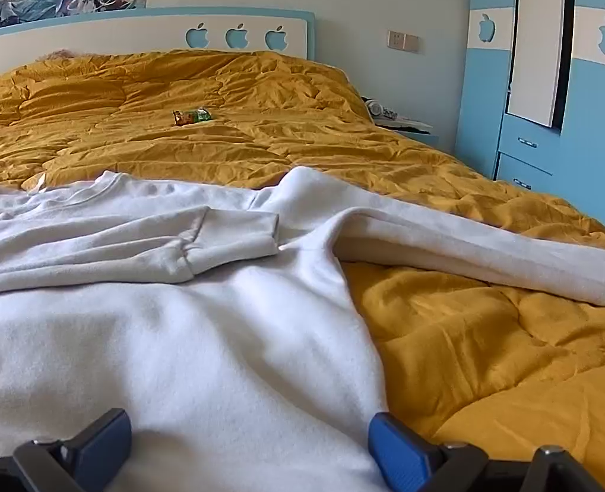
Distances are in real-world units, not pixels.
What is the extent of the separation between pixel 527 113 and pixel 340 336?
1.823 metres

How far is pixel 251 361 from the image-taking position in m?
0.155

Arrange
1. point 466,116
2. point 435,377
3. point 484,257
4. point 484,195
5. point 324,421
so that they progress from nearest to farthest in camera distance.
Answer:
point 324,421
point 435,377
point 484,257
point 484,195
point 466,116

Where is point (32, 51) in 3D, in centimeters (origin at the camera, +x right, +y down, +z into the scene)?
(-113.3, -91.0, 156.3)

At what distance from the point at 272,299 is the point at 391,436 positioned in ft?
0.355

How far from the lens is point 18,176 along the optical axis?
50.0cm

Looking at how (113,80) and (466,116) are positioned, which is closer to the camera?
(113,80)

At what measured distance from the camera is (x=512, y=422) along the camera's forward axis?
0.413ft

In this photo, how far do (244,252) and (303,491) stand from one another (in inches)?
6.53

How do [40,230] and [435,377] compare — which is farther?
[40,230]

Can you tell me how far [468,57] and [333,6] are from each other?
72.7 centimetres

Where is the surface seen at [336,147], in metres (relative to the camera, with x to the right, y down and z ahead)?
(0.057, -0.160, 0.712)

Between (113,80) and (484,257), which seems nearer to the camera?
(484,257)

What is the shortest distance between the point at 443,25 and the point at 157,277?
2.267 m

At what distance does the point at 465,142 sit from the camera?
7.003 ft

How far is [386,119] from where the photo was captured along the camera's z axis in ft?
5.698

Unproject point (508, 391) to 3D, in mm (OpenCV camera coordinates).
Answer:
(79, 51, 149)

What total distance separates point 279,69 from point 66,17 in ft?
3.241

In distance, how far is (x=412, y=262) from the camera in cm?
25.7

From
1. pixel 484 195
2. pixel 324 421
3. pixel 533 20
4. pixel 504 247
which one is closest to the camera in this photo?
pixel 324 421

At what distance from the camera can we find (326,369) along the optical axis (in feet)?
0.505

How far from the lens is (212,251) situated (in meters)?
0.247

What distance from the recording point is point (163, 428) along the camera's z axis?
0.382 ft
